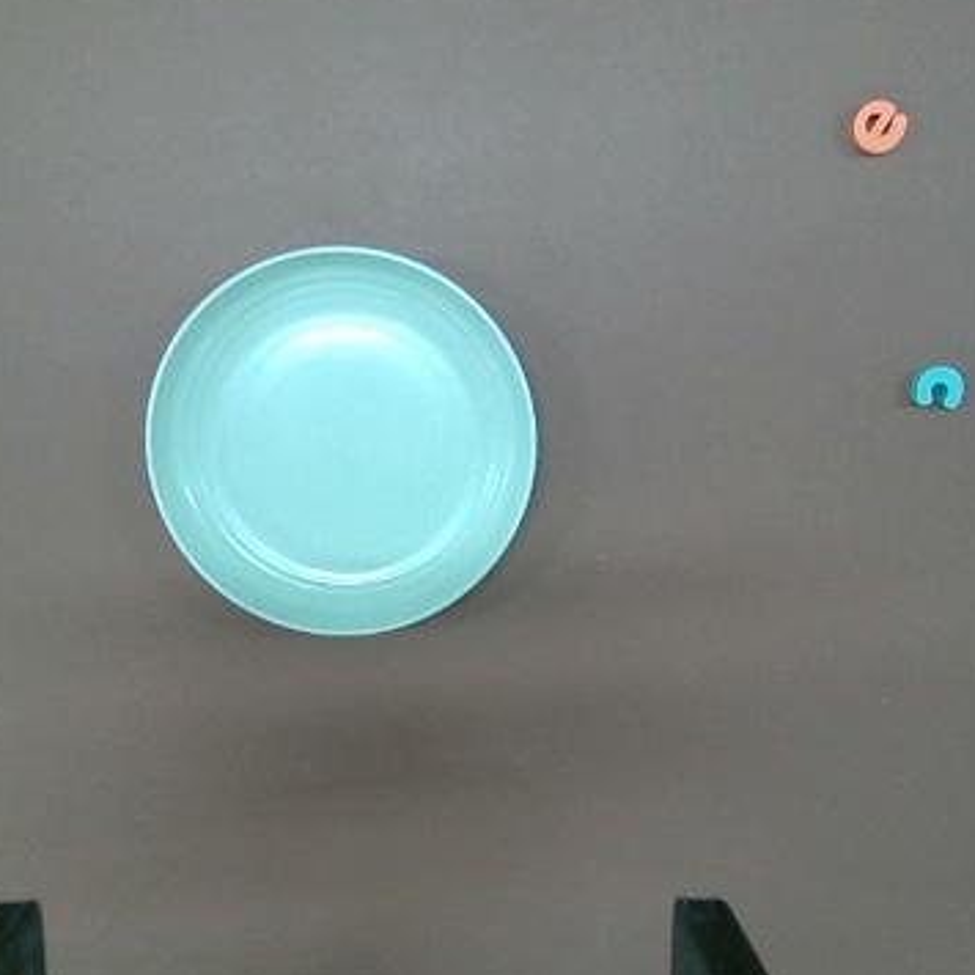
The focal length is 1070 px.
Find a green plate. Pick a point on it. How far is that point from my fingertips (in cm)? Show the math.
Where the fingertips would meet: at (362, 922), depth ≈ 16.4 cm
Green plate: at (339, 418), depth ≈ 55.3 cm
Ahead = object depth − fingertip depth = 55.3 − 16.4 = 38.9 cm
Right of the fingertips ≈ -3.6 cm
Down from the fingertips ≈ -11.5 cm
Distance = √(ahead² + right² + down²) = √(38.9² + (-3.6)² + (-11.5)²) = 40.7 cm
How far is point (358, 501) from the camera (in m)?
0.559
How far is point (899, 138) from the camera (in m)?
0.530
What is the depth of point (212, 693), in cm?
58.4
